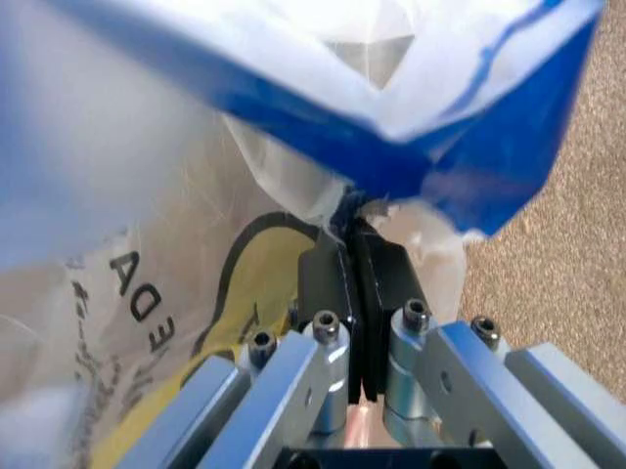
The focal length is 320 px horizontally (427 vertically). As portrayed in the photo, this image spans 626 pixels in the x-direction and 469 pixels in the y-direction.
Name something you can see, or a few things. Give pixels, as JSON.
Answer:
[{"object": "bag", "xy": [146, 195]}]

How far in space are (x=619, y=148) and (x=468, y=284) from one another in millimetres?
190

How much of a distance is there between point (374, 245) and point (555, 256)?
305 millimetres

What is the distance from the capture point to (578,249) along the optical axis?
12.46 inches

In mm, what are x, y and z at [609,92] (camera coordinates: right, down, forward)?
(332, -121, 346)

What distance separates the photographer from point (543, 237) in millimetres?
329

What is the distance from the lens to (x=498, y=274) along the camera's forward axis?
33.3 centimetres

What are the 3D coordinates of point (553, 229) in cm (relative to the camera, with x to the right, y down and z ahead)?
(25.5, -0.7, 32.9)

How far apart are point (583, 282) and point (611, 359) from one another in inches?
2.15

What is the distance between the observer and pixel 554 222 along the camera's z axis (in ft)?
1.083

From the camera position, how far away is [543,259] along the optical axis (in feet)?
1.062

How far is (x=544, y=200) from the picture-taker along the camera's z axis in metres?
0.338

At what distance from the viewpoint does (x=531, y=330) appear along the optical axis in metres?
0.310

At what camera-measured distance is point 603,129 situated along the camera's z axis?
33.9 centimetres

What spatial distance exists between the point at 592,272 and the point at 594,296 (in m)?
0.018
